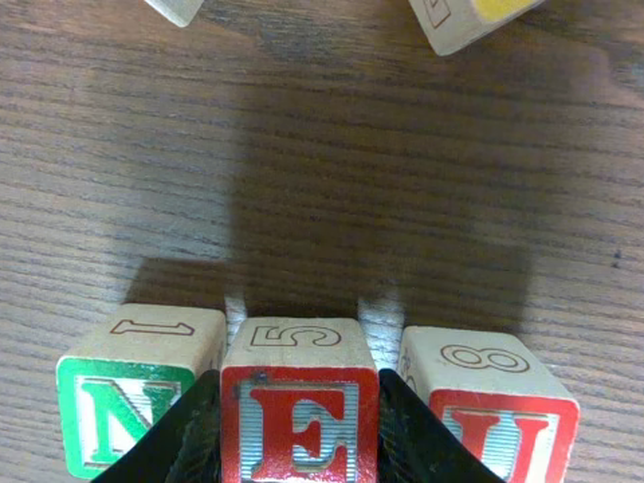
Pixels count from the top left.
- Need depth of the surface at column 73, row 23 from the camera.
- Estimated at 10 cm.
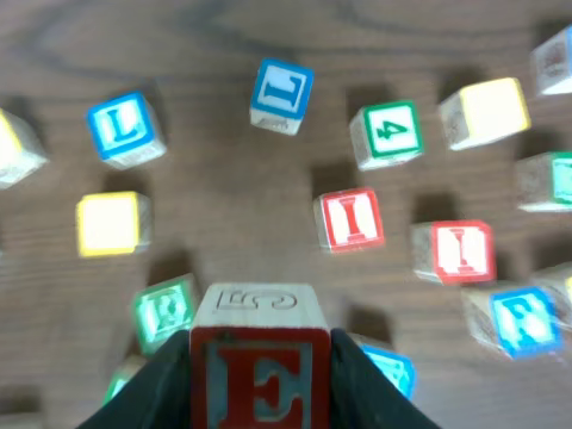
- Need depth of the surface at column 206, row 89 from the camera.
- Estimated at 24 cm.
